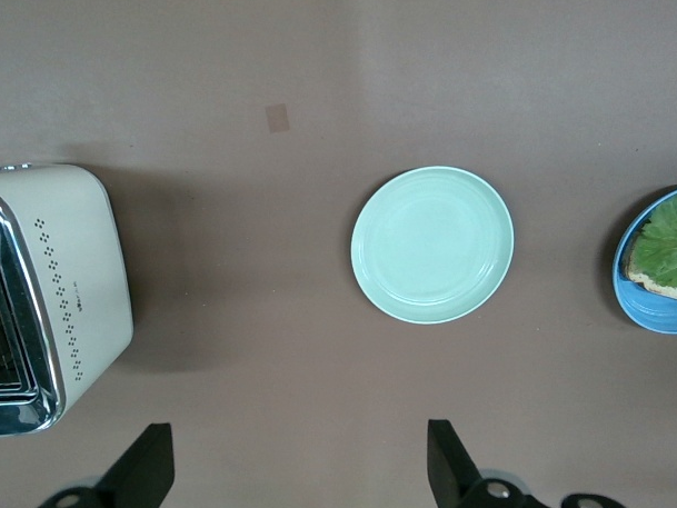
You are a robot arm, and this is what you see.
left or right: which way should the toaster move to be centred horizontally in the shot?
Right.
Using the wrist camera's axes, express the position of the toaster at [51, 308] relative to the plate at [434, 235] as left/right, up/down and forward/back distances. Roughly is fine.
Left 386 millimetres, down 78 millimetres, back 144 millimetres.
